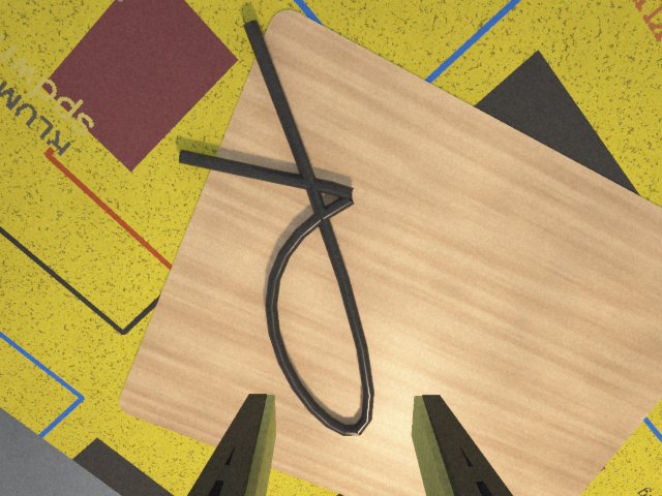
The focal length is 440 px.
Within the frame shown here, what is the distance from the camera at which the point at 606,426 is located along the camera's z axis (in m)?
0.253

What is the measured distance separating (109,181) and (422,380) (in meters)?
0.193

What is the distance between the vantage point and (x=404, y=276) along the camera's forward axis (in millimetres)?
224

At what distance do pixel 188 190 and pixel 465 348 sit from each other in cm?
16.6

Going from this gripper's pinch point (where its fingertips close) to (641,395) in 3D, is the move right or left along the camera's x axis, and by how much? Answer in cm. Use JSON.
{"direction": "right", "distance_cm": 17.3}

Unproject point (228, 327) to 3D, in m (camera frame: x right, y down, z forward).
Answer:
(-0.055, 0.042, 0.232)

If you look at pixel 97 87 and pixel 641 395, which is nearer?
pixel 97 87

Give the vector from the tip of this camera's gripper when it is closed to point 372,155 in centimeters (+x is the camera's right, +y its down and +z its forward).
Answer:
(1.7, -8.3, 10.3)

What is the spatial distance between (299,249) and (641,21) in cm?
18.3

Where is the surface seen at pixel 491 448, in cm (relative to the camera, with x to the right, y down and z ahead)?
(9.5, 11.9, 25.7)

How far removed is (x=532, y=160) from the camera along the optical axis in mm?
206

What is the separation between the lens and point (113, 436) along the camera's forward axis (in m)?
0.253

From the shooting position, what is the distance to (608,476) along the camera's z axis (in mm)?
265

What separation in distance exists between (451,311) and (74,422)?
222 mm

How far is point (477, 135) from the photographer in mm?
203

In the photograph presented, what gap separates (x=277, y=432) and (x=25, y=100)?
212 millimetres

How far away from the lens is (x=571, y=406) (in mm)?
249

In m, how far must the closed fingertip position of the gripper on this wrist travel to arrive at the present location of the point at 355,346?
0.135

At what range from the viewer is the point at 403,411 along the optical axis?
24.9 cm

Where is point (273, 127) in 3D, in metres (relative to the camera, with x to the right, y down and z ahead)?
(-0.026, -0.056, 0.201)

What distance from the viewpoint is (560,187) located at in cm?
21.0

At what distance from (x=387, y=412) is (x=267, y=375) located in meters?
0.072

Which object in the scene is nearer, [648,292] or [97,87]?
[97,87]

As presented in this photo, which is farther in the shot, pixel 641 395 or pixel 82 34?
pixel 641 395
